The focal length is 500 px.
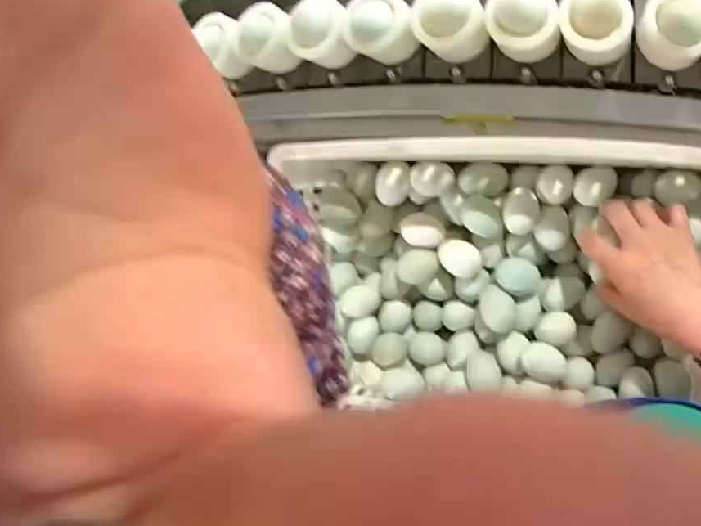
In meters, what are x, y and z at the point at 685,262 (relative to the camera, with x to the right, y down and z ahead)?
(0.279, 0.000, 0.355)

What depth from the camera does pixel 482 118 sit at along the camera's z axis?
1.483ft

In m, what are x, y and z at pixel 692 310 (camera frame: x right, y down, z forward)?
(0.274, 0.041, 0.337)

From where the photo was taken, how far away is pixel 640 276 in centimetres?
36.9

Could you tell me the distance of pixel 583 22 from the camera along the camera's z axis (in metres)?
0.327

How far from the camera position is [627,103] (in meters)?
0.379

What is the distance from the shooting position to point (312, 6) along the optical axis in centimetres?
41.5

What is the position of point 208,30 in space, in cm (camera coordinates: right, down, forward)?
(-16.7, -24.0, 48.5)

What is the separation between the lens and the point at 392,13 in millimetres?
395

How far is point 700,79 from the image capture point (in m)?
0.334

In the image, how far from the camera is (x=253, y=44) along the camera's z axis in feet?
1.478

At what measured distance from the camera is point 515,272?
512mm
